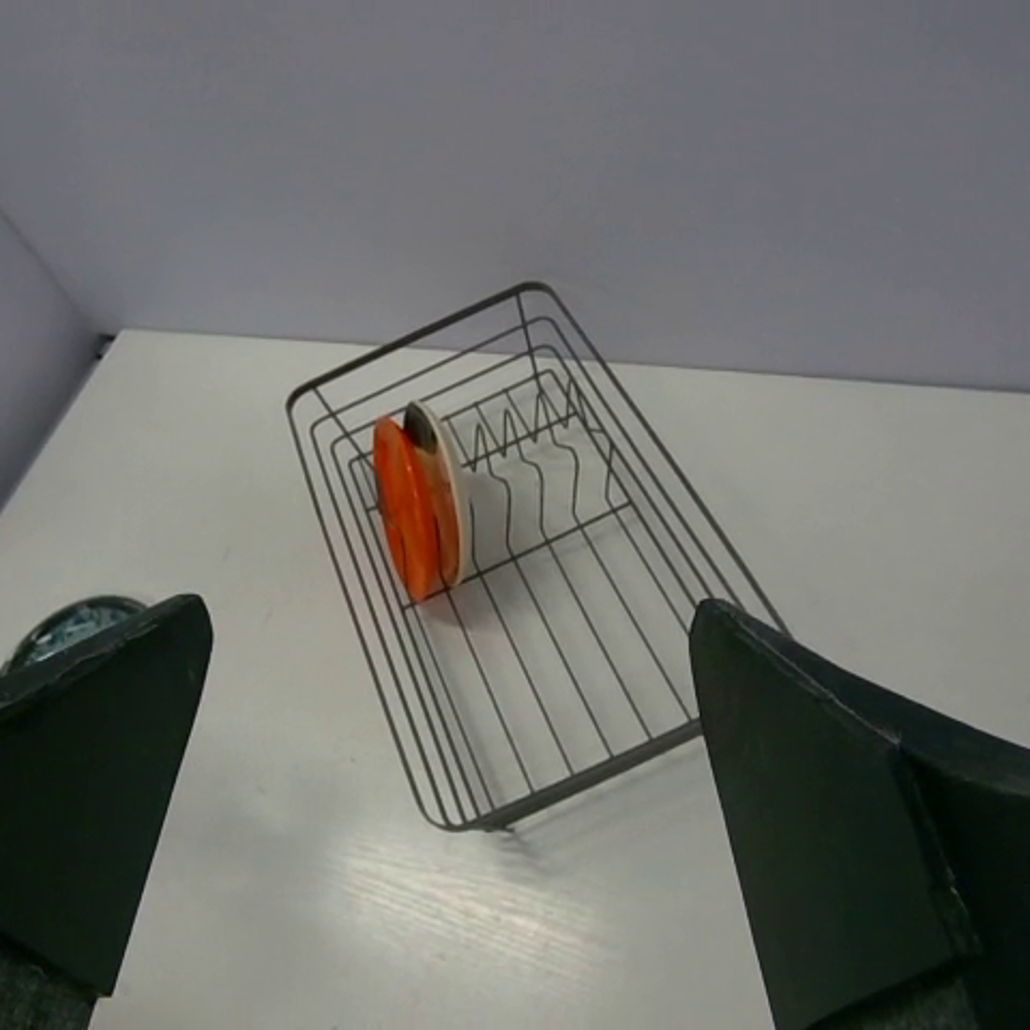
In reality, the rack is 30.5 centimetres wide.
